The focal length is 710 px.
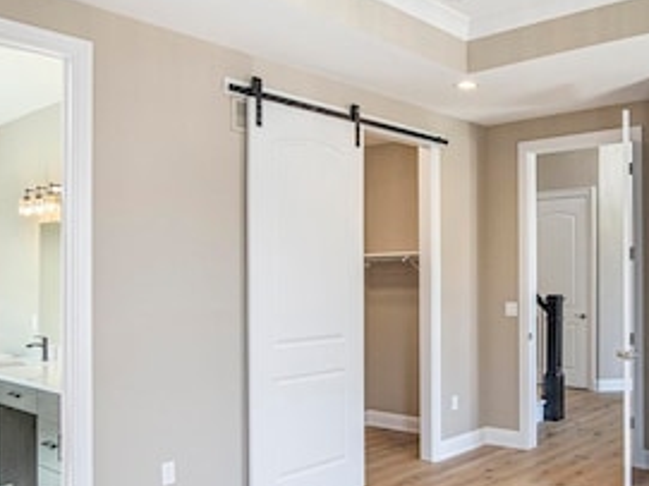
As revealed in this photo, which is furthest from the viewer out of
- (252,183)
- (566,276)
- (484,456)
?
(566,276)

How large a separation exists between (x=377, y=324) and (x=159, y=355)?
10.1ft

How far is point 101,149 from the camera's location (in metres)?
3.55

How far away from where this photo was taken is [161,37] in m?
3.78

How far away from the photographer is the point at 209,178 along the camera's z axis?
155 inches

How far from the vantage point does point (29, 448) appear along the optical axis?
5.04m

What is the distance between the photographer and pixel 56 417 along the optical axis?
166 inches

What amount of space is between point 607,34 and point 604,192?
15.8 feet

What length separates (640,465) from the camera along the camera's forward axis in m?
4.58

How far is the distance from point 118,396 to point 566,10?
118 inches

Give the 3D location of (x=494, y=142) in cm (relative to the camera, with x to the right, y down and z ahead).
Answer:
(139, -81, 563)

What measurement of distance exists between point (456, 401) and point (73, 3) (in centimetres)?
362

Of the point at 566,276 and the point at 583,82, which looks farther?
the point at 566,276

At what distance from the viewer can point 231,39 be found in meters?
3.91

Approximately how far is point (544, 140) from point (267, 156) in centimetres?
229

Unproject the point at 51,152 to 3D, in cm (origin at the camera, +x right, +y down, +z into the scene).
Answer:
(-192, -66, 583)

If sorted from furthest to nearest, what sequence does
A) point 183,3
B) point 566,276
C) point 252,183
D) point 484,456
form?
point 566,276
point 484,456
point 252,183
point 183,3

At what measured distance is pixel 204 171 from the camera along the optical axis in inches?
155

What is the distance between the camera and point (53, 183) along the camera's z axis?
5.77m

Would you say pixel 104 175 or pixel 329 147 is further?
pixel 329 147

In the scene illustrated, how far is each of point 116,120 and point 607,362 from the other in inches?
245

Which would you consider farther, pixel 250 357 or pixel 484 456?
pixel 484 456

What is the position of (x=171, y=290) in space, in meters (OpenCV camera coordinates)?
(-0.72, 0.24, 3.77)
